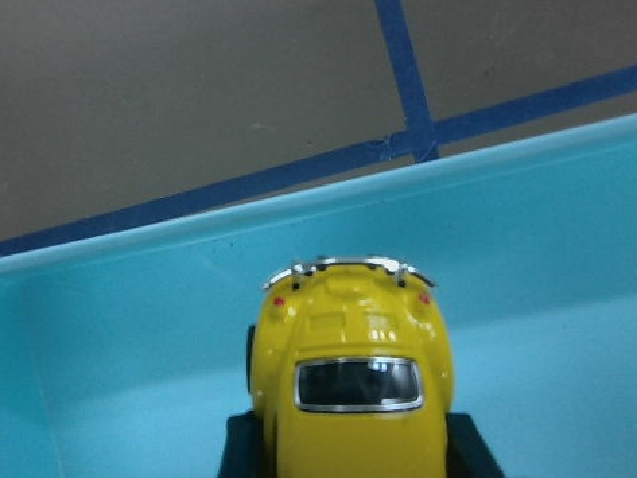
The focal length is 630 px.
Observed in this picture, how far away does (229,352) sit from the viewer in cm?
27.2

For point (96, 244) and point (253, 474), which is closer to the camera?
point (253, 474)

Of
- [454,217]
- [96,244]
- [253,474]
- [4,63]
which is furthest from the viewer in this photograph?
[4,63]

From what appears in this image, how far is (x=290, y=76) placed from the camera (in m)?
0.263

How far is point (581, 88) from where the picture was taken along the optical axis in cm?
24.9

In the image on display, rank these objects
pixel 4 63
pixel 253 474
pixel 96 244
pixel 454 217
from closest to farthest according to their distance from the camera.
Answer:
pixel 253 474
pixel 96 244
pixel 454 217
pixel 4 63

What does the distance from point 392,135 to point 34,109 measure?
0.160 metres

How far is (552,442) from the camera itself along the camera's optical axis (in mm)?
264

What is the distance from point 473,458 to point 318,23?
188mm

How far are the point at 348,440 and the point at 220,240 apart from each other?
152 mm

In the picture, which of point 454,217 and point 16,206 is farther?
point 16,206

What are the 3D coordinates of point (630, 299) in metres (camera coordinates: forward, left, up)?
(0.254, -0.125, -0.024)

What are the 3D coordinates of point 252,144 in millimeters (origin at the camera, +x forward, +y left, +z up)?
(267, 28, 40)

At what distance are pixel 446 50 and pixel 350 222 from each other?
8.0 centimetres

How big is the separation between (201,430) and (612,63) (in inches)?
9.02

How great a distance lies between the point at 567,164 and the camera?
250 mm

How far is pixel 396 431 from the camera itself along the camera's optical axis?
131 millimetres

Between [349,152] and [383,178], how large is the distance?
9.9 cm

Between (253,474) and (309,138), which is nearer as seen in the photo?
(253,474)

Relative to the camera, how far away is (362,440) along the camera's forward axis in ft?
0.425

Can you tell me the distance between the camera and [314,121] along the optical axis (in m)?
0.263

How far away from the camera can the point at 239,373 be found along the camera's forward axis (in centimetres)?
27.3

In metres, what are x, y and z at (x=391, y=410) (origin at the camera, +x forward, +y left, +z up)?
(0.132, -0.015, -0.036)
